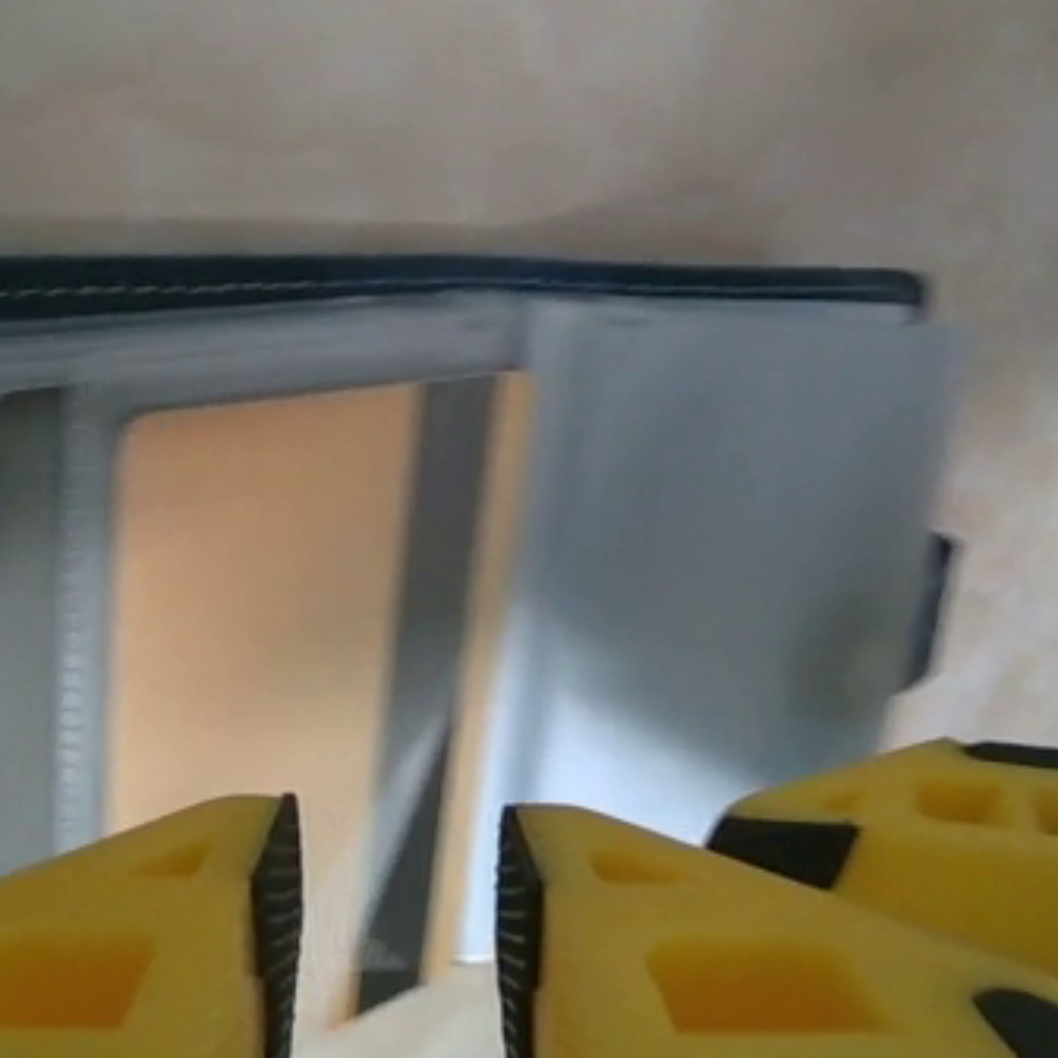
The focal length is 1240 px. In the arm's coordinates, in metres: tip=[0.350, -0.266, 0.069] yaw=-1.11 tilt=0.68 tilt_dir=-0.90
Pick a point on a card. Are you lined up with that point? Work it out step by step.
Card: pixel (256, 587)
Spot straight below the gripper: (142, 641)
Error right in the picture ~ 0.013 m
Error up in the picture ~ 0.002 m
Picture right, in the arm's axes = (cos(yaw), sin(yaw)) = (cos(-1.11), sin(-1.11)) = (0.445, -0.896)
Picture up, in the arm's axes = (-sin(yaw), cos(yaw)) = (0.896, 0.445)
Move = error right * picture right + error up * picture up = 0.013 * (0.445, -0.896) + 0.002 * (0.896, 0.445) = (0.008, -0.011) m
Target = tip + move = (0.350, -0.266) + (0.008, -0.011) = (0.358, -0.277) m
Distance to move = sqrt(0.008**2 + (-0.011)**2) = 0.014 m
Lined up (within 0.02 m)? 0.014 < 0.02, so yes
